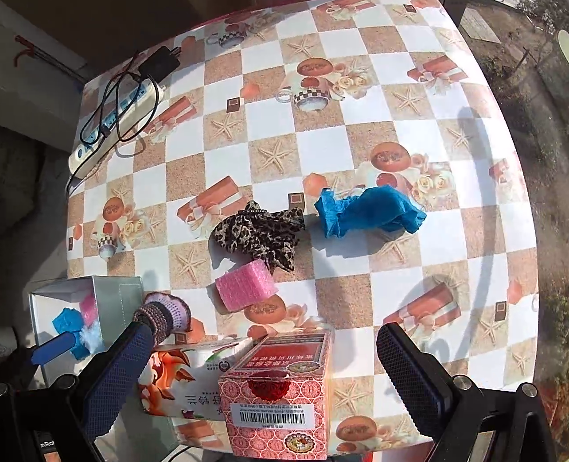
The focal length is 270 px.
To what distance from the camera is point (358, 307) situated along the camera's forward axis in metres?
0.31

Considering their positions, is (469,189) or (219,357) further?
(469,189)

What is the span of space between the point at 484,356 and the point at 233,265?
1.184ft

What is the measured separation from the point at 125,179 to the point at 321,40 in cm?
39.2

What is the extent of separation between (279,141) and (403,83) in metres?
0.21

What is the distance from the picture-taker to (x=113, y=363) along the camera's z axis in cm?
7.1

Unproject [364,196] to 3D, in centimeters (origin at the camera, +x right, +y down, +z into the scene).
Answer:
(8.4, -3.6, 28.0)

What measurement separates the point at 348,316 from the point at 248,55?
418 millimetres

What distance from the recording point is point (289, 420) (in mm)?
160

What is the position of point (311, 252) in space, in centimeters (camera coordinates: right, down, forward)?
(3.3, 2.5, 32.5)

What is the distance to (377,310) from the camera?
0.990 feet

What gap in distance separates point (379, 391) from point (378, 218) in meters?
0.21

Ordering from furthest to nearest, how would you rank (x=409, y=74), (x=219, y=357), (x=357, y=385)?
(x=409, y=74), (x=357, y=385), (x=219, y=357)

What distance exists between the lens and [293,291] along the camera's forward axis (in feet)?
1.06

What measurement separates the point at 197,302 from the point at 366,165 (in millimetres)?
282

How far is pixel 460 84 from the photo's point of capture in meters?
0.31

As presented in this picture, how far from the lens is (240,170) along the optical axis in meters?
0.35

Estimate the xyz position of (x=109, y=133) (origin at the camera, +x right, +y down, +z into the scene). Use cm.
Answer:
(-28.9, -16.8, 37.0)

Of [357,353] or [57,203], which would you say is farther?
[57,203]

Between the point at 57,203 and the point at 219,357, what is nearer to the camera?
the point at 219,357

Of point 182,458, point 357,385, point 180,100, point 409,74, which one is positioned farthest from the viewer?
point 182,458

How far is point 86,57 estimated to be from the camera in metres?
0.77

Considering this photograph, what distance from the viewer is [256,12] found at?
1.267 feet
